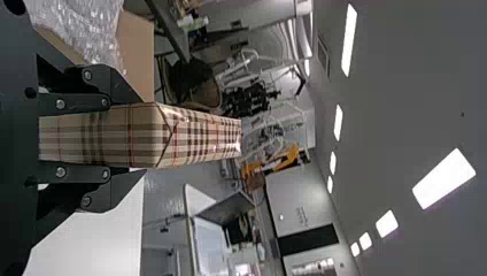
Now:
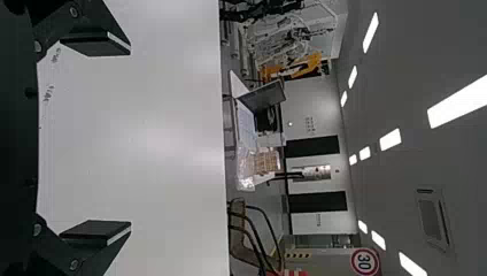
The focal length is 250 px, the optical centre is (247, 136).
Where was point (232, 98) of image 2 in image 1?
[188, 217]
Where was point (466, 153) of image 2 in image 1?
[470, 234]
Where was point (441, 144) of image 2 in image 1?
[439, 225]
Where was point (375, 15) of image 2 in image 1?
[338, 107]
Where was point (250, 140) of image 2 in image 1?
[218, 262]
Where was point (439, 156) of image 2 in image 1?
[443, 239]
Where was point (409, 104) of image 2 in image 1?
[392, 184]
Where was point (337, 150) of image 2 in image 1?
[335, 240]
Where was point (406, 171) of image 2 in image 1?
[414, 260]
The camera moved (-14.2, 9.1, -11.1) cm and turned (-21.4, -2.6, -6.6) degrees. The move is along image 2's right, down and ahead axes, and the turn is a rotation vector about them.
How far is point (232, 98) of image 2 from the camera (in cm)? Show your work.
Same point in image 1: (188, 217)
Lens distortion: small
Without the rotation = (188, 217) rotated by (21.4, 2.6, 6.6) degrees = (199, 115)
Shift in x = 199 - 232 = -33 px
Pixels from centre = 199 - 247 = -48 px
Depth = (focal length × move right - pixels from centre × move ahead) / shift = (250 × (-14.2) - (-48) × (-11.1)) / (-33) = (-3550 - 532.8) / (-33) = -4082.8 / (-33) = 123.7 cm
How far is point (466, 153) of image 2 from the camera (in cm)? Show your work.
Same point in image 1: (470, 234)
Lens distortion: small
Without the rotation = (470, 234) rotated by (21.4, 2.6, 6.6) degrees = (463, 162)
Shift in y = 162 - 153 = 9 px, too small to triangulate
Depth ≈ 272.5 cm
